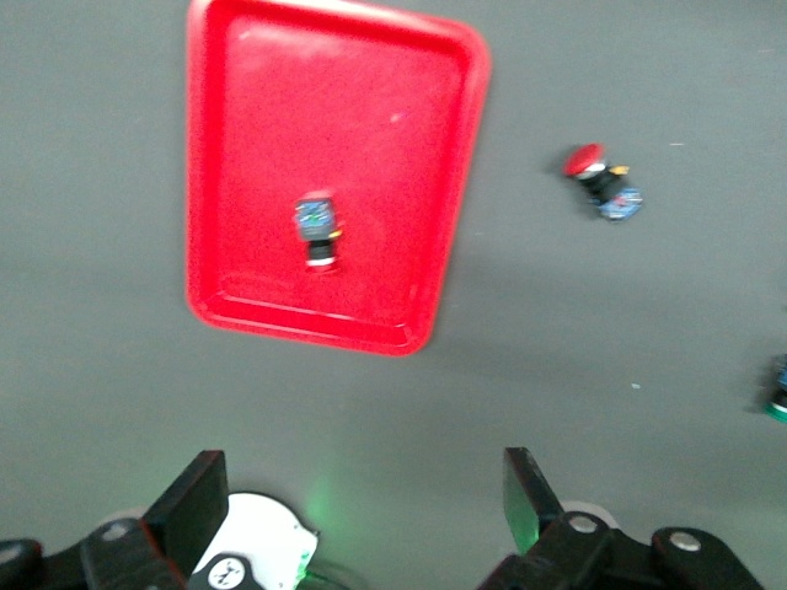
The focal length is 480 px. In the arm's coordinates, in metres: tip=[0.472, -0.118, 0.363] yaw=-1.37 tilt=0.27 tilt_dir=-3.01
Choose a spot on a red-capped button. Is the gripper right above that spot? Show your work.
Red-capped button: at (588, 154)
Spot straight below the gripper: (393, 238)
Error right in the picture ≈ 0.189 m
Error up in the picture ≈ 0.086 m
Picture right, in the arm's axes = (cos(yaw), sin(yaw)) = (cos(-1.37), sin(-1.37)) = (0.199, -0.980)
Picture up, in the arm's axes = (-sin(yaw), cos(yaw)) = (0.980, 0.199)
Move = error right × picture right + error up × picture up = 0.189 × (0.199, -0.980) + 0.086 × (0.980, 0.199) = (0.122, -0.168) m
Target = tip + move = (0.472, -0.118) + (0.122, -0.168) = (0.594, -0.286) m
Length of the move = √(0.122² + (-0.168)²) = 0.208 m
Lined up (within 0.02 m)? 0.208 ≥ 0.02, so no
